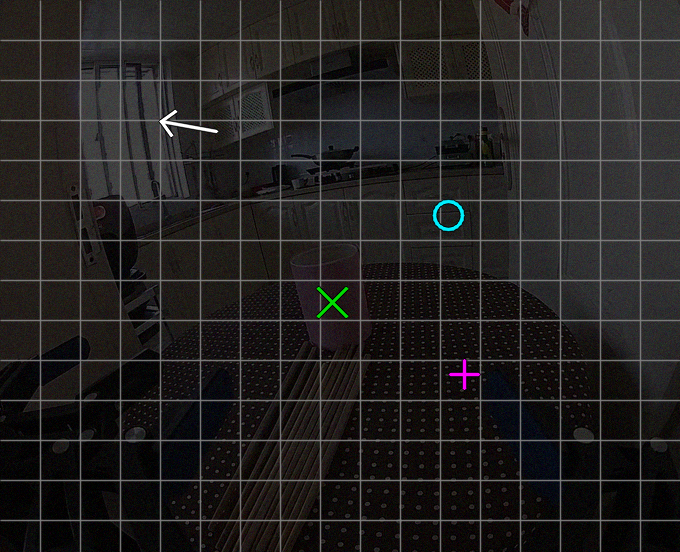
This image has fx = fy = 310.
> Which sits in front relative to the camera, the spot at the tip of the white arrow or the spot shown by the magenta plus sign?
Closer: the spot shown by the magenta plus sign
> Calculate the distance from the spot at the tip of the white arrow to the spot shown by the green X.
Roughly 2.428 m in a straight line.
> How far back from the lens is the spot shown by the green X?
It's 0.314 m away.
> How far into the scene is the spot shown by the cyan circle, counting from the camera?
It's 1.646 m away.
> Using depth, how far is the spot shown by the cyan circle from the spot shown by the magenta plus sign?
About 1.537 m.
